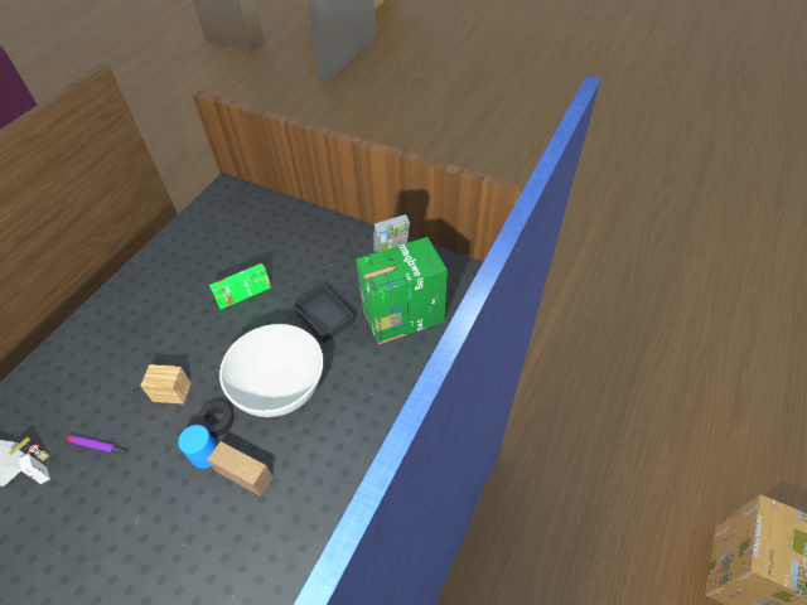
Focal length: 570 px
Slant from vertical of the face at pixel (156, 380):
88°
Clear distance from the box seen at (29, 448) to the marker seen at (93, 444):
0.032 meters
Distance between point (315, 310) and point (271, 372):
0.149 meters
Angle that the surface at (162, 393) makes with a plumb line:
1°
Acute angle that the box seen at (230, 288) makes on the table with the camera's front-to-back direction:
61°
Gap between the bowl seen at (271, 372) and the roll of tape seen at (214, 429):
0.019 meters
